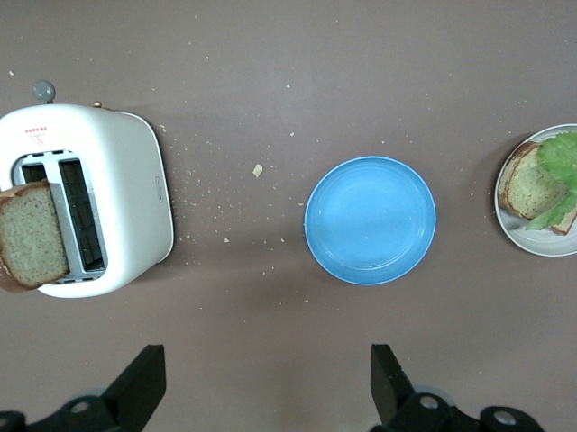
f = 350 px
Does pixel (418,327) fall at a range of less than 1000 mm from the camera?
Yep
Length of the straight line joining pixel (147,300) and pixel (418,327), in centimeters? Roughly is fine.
45
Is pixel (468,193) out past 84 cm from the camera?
Nope
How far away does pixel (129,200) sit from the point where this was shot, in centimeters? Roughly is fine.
41
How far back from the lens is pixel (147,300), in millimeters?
577
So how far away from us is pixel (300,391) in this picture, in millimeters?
606
